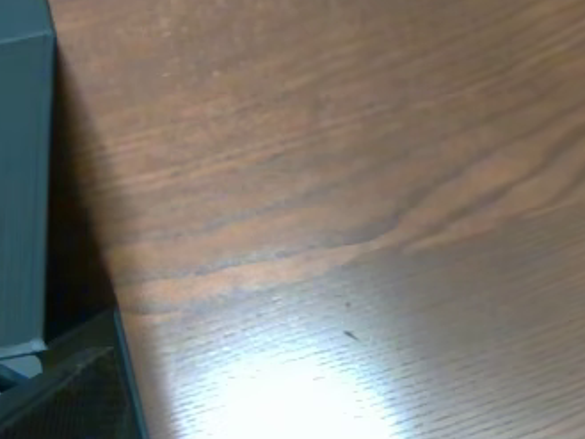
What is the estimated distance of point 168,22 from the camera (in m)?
0.353

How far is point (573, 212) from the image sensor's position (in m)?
0.335

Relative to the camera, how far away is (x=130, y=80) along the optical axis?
360 mm

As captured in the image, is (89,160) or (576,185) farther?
(89,160)

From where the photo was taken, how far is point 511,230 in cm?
34.1

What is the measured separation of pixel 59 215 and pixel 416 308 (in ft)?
0.732

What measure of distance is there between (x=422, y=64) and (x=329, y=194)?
0.317 ft

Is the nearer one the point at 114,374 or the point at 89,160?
the point at 114,374

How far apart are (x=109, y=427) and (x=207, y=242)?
0.266m

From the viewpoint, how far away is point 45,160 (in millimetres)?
331

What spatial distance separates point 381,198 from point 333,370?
0.365 ft

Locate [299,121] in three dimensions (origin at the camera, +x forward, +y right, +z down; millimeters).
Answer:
(350, 5, -59)

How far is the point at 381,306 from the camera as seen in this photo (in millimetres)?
357

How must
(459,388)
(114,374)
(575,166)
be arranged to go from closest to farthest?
(114,374) → (575,166) → (459,388)

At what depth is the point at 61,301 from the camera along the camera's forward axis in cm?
38.1

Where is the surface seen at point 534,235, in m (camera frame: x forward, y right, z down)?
(0.340, 0.150, 0.010)

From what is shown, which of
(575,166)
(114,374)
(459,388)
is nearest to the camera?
(114,374)

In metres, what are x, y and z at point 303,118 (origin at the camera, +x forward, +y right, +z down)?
(0.350, 0.007, -0.061)

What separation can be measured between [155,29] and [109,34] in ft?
0.090

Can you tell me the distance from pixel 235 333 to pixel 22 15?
0.745 ft

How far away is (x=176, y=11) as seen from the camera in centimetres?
35.2

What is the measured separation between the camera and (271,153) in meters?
0.355

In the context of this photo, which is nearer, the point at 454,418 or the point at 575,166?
the point at 575,166
